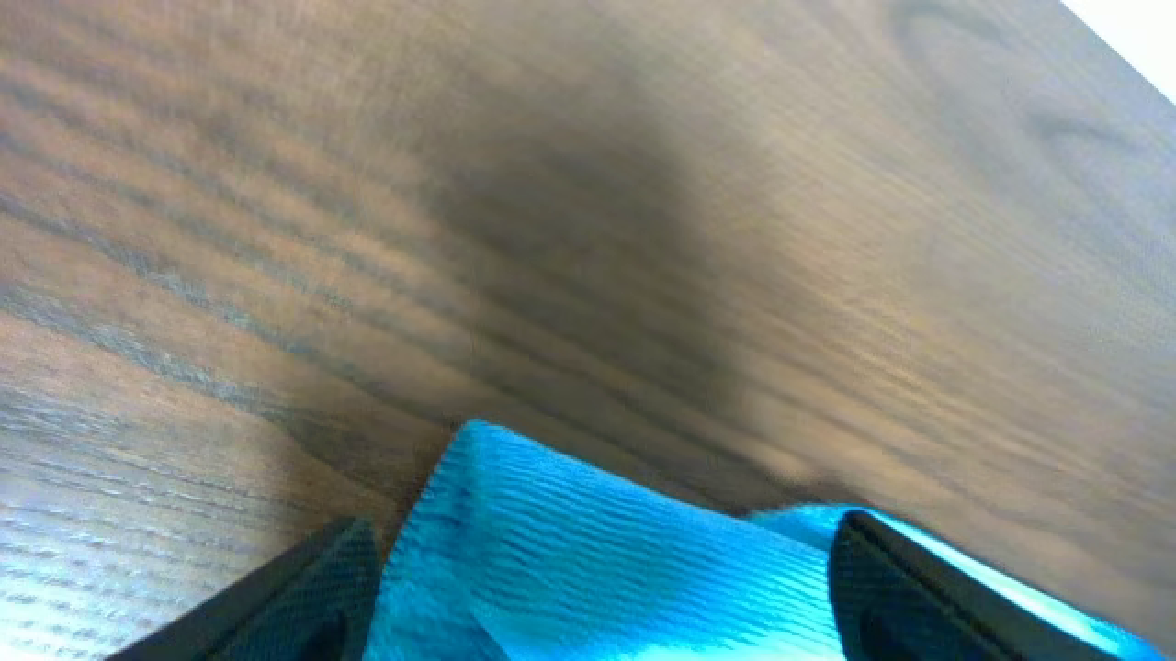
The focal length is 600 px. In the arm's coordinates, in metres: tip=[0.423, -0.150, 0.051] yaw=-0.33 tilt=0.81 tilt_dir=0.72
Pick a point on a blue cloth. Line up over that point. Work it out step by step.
Blue cloth: pixel (557, 566)
Going straight down, the gripper lands at: (501, 521)
Gap right in the picture ≈ 0.013 m
Gap up in the picture ≈ -0.009 m
Picture right, in the arm's axes = (cos(yaw), sin(yaw)) = (cos(-0.33), sin(-0.33)) = (0.946, -0.324)
Picture up, in the arm's axes = (-sin(yaw), cos(yaw)) = (0.324, 0.946)
Move = gap right × picture right + gap up × picture up = 0.013 × (0.946, -0.324) + (-0.009) × (0.324, 0.946) = (0.009, -0.013) m
Target = tip + move = (0.423, -0.150) + (0.009, -0.013) = (0.432, -0.163) m
Length of the move = √(0.009² + (-0.013)²) = 0.016 m
Lined up before the move (within 0.02 m)? 0.016 < 0.02, so yes
